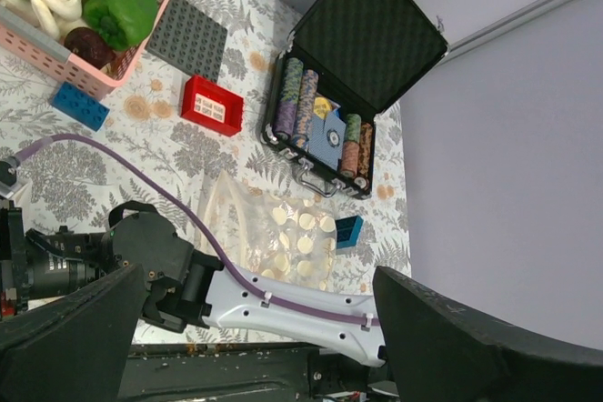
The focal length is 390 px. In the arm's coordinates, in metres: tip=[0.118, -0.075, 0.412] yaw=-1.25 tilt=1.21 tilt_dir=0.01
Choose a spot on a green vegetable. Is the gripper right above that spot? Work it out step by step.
Green vegetable: pixel (120, 18)
Where the gripper would land: (41, 299)
Error right in the image ~ 0.025 m
Error up in the image ~ 0.327 m
Image right, in the arm's axes = (cos(yaw), sin(yaw)) = (cos(-1.25), sin(-1.25)) = (0.315, -0.949)
Image up, in the arm's axes = (-sin(yaw), cos(yaw)) = (0.949, 0.315)
Move = error right * image right + error up * image up = 0.025 * (0.315, -0.949) + 0.327 * (0.949, 0.315) = (0.318, 0.079) m
New position = tip + move = (0.118, -0.075) + (0.318, 0.079) = (0.436, 0.004) m
Distance to move = sqrt(0.318**2 + 0.079**2) = 0.328 m
Lined up (within 0.02 m)? 0.328 >= 0.02, so no
